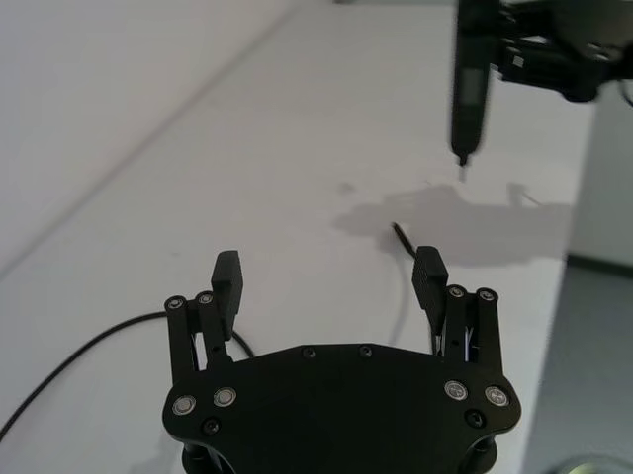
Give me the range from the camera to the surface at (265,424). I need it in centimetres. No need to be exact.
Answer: 10
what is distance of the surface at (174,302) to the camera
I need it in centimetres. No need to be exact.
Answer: 15
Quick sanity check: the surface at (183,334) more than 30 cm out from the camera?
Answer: no
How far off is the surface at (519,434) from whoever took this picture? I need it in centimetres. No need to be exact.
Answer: 28
